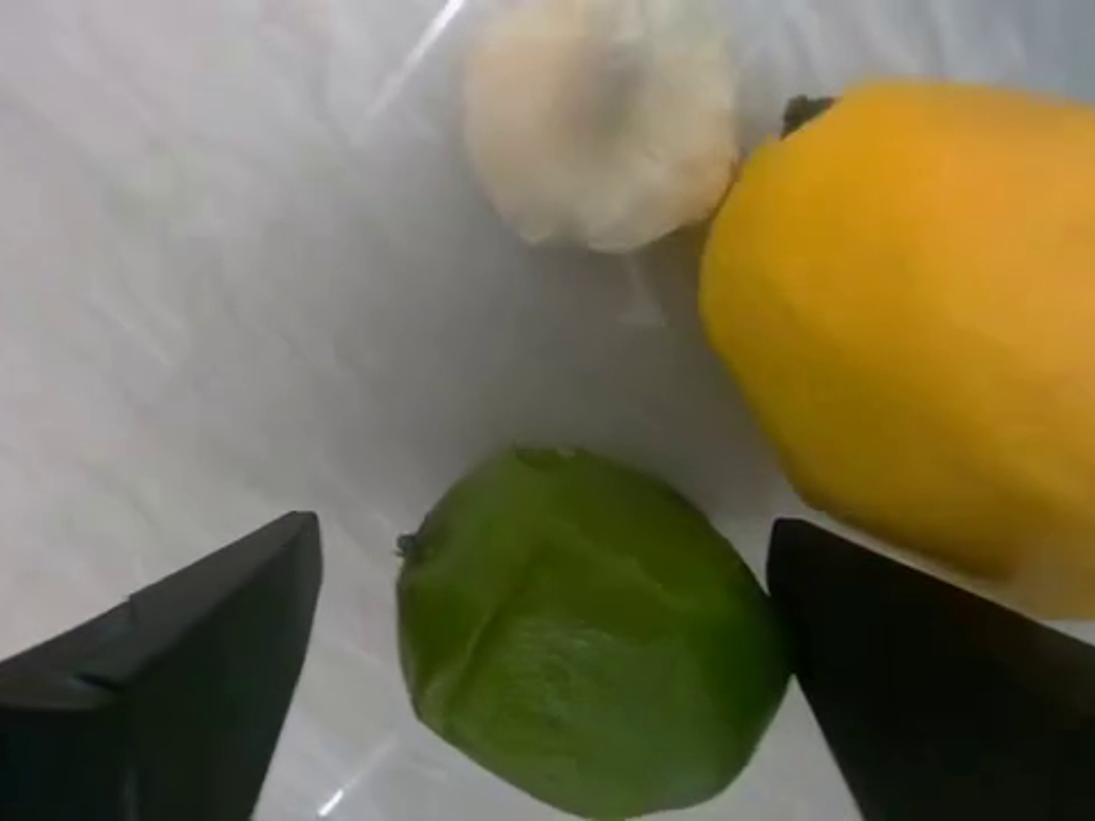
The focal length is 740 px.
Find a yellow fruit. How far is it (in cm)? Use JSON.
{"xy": [959, 261], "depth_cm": 6.2}
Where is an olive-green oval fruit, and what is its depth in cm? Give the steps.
Position in the image: (594, 637)
Opposite edges: (417, 531), (757, 735)
Size in the image = sqrt((757 - 417)^2 + (735 - 531)^2) = 397 px
Actual size ≈ 4.9 cm
Depth = focal length * actual size / size in the image = 740 * 4.9 / 397 = 9.1 cm
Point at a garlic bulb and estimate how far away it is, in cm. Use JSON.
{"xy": [598, 76], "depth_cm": 7.9}
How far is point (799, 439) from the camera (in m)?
0.076
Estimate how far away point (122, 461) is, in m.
0.117
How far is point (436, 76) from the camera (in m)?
0.100
